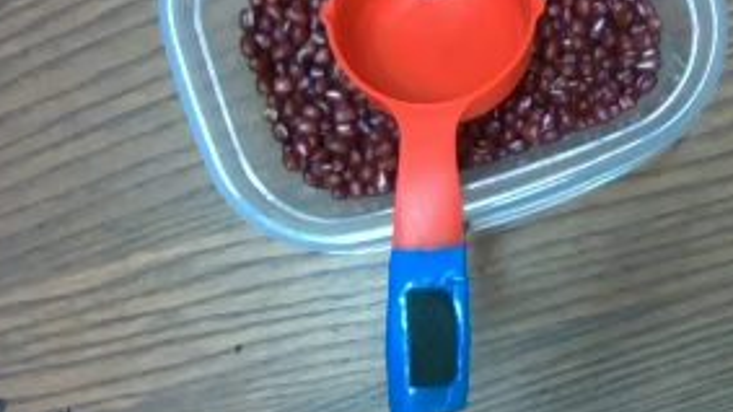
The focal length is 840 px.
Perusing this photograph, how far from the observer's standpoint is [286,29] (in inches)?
11.12

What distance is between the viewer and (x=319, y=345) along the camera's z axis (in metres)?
0.331

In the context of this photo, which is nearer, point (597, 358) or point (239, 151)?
point (239, 151)

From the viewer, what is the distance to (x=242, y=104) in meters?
0.272

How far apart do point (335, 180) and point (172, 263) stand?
8.9 centimetres

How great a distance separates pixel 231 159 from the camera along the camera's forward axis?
25.7 cm

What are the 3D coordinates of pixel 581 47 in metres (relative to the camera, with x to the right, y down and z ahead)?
(0.073, -0.054, 0.276)

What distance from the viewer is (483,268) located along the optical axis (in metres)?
0.317

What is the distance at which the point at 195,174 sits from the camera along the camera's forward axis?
33.6 centimetres

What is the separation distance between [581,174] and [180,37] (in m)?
0.124

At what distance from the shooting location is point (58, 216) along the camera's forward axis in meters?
0.348

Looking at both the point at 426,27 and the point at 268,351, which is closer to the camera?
the point at 426,27

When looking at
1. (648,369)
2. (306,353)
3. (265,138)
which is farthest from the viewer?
(306,353)

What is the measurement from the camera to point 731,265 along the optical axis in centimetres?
29.8

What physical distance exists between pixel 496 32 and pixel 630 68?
0.046 metres

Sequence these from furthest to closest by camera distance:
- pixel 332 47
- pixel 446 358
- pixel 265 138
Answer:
pixel 265 138, pixel 332 47, pixel 446 358

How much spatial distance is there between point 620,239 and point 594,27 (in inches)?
3.22

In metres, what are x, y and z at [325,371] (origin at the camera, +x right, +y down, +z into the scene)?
(-0.014, 0.063, 0.332)

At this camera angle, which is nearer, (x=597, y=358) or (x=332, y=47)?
(x=332, y=47)

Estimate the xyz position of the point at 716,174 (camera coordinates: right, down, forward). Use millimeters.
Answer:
(130, -11, 297)

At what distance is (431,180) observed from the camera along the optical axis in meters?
0.237

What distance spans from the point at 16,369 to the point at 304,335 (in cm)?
11.4

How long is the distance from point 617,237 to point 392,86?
0.105 m
